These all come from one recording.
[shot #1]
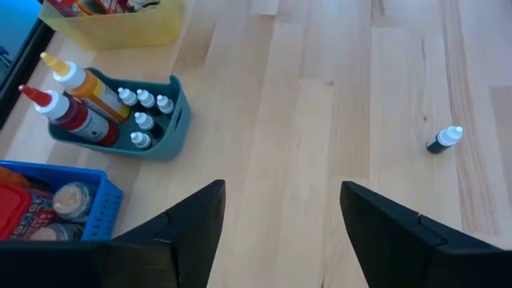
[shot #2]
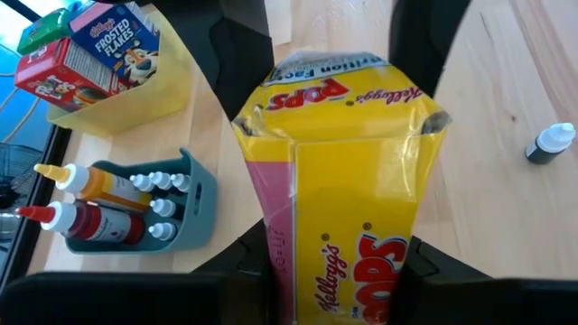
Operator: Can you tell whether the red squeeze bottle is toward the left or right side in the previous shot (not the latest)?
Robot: left
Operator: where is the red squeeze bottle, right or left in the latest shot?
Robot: left
